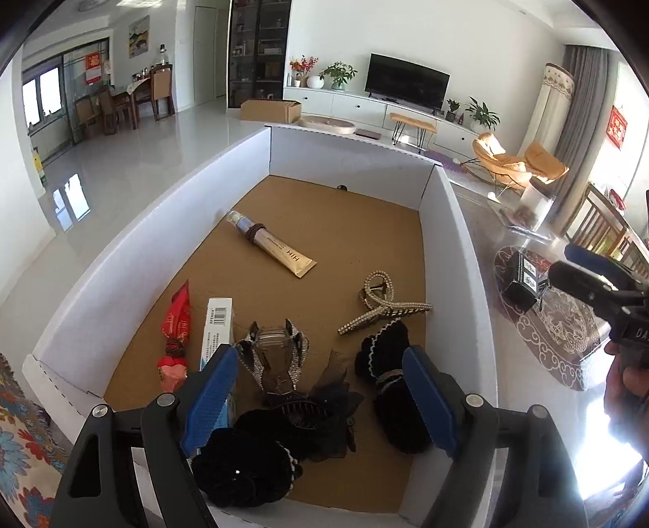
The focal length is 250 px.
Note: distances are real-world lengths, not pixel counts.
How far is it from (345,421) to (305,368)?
62 mm

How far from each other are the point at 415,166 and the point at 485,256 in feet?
0.634

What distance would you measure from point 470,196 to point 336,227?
0.417 m

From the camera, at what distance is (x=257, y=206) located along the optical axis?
36.1 cm

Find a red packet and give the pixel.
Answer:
(178, 325)

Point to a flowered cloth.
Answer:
[15,441]

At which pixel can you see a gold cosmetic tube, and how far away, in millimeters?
[275, 247], 280 millimeters

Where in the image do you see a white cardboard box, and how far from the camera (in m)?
(456, 226), 0.230 m

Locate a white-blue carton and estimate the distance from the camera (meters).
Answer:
(217, 329), 0.165 meters

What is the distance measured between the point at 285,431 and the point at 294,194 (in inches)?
13.44

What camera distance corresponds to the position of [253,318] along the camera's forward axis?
0.750ft

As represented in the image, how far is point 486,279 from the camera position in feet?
1.095

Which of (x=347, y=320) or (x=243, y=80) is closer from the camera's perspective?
(x=347, y=320)

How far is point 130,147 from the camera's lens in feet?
6.854

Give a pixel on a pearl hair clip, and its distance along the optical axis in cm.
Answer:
(380,306), 22.9 cm

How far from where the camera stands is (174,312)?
0.183 metres

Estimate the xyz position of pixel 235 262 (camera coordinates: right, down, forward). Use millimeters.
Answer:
(-101, -3, 275)

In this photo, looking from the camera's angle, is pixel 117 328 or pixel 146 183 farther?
pixel 146 183

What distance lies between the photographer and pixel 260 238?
285 millimetres

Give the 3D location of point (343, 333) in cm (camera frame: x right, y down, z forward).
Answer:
(1.7, 6.2, 22.1)

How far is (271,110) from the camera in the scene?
236.5 centimetres

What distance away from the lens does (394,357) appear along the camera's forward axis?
0.174m

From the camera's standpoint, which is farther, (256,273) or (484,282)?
(484,282)
